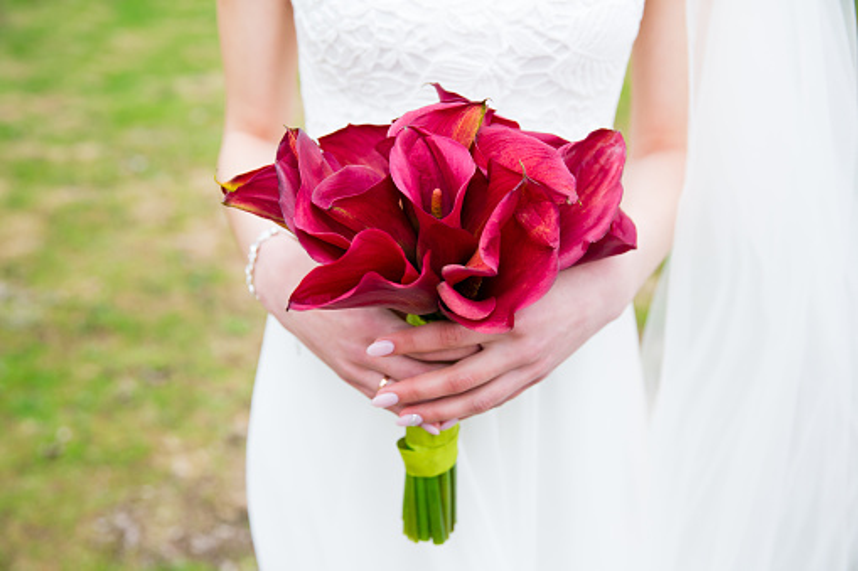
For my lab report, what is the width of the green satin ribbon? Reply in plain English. Just about 4.1cm.
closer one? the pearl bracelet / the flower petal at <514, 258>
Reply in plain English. The flower petal is nearer the lens.
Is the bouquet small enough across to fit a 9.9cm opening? no
